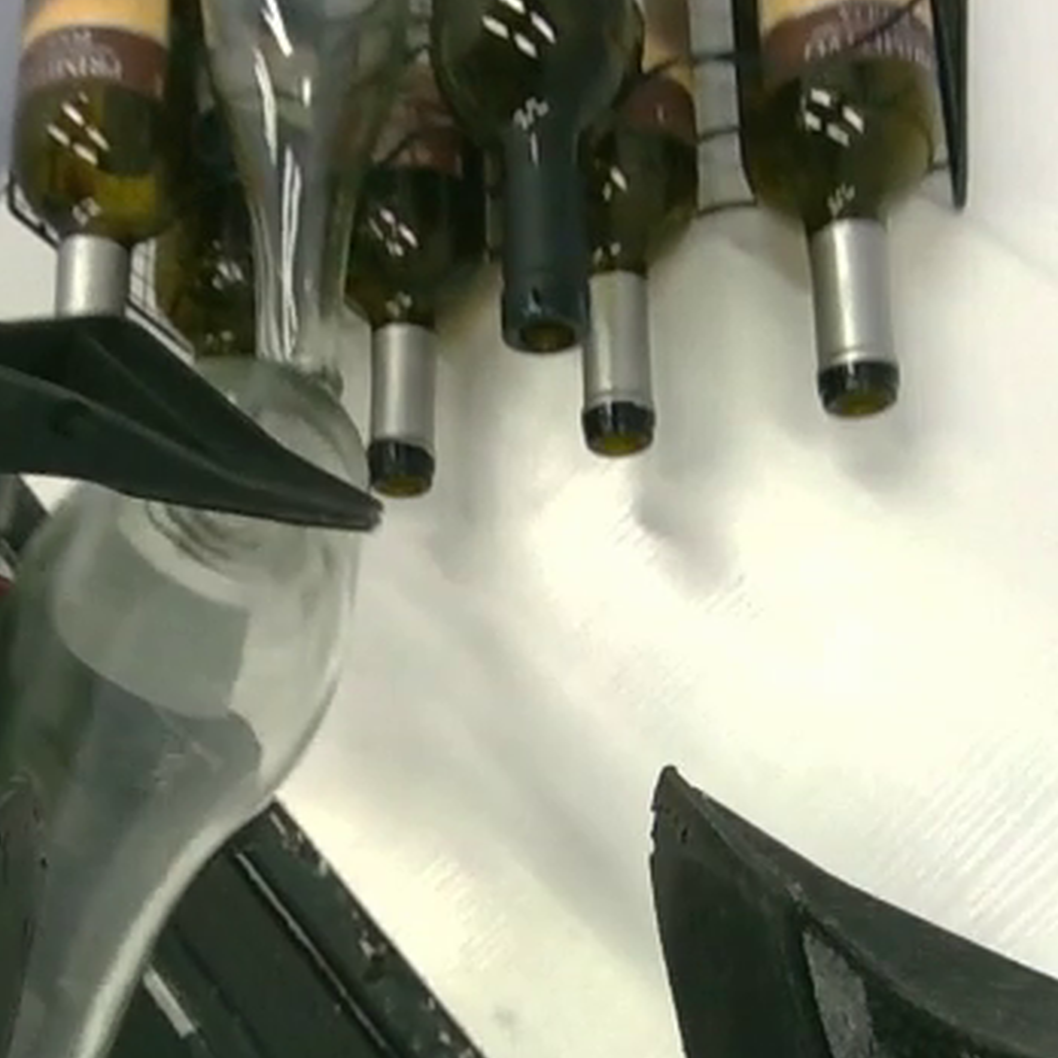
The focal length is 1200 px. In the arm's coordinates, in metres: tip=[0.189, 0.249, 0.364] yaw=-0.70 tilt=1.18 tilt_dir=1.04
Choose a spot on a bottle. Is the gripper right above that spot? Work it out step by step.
Bottle: at (159, 734)
Where the gripper would land: (726, 928)
Gap right in the image ≈ -0.086 m
Gap up in the image ≈ 0.034 m
Image right, in the arm's axes = (cos(yaw), sin(yaw)) = (cos(-0.70), sin(-0.70)) = (0.765, -0.644)
Image up, in the arm's axes = (-sin(yaw), cos(yaw)) = (0.644, 0.765)
Move = gap right × image right + gap up × image up = -0.086 × (0.765, -0.644) + 0.034 × (0.644, 0.765) = (-0.044, 0.081) m
Goal = tip + move = (0.189, 0.249) + (-0.044, 0.081) = (0.145, 0.330) m
Length of the move = √((-0.044)² + 0.081²) = 0.092 m
Lined up (within 0.02 m)? 0.092 ≥ 0.02, so no
